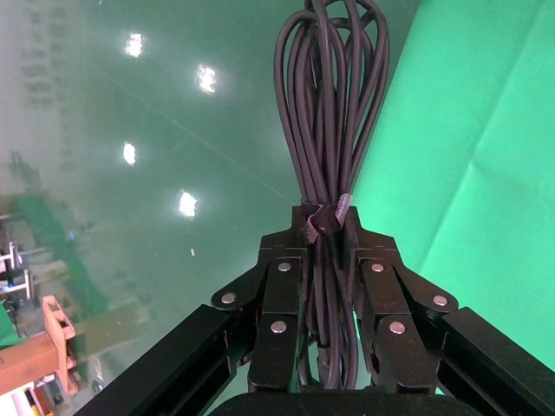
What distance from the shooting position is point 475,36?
1.119 feet

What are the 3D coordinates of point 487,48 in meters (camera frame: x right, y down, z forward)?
(0.195, -0.148, 0.336)

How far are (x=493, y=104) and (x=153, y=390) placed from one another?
14.77 inches

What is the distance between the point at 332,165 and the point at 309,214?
0.02 metres

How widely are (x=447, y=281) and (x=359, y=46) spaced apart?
346mm

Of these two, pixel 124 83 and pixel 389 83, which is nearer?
pixel 389 83

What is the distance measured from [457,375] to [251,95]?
511 millimetres

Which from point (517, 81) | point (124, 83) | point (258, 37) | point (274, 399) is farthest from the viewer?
point (124, 83)

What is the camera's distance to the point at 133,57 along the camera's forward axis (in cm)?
75.2

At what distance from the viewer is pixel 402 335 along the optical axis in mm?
90

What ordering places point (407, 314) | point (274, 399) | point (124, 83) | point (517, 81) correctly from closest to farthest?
1. point (274, 399)
2. point (407, 314)
3. point (517, 81)
4. point (124, 83)

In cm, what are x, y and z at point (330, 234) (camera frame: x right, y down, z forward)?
(2.1, 1.0, 14.8)

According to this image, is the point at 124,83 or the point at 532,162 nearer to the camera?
the point at 532,162

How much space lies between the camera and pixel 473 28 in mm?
341

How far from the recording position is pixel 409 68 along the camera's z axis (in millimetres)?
390

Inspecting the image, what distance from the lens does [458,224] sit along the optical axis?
1.278 feet

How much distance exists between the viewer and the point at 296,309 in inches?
3.99

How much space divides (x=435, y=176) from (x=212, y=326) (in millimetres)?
357

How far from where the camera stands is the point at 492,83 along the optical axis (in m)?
0.34

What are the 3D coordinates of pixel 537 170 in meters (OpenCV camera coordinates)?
(0.239, -0.035, 0.329)

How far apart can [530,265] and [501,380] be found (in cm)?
33.4

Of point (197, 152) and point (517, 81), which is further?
point (197, 152)

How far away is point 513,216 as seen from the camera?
0.35 m
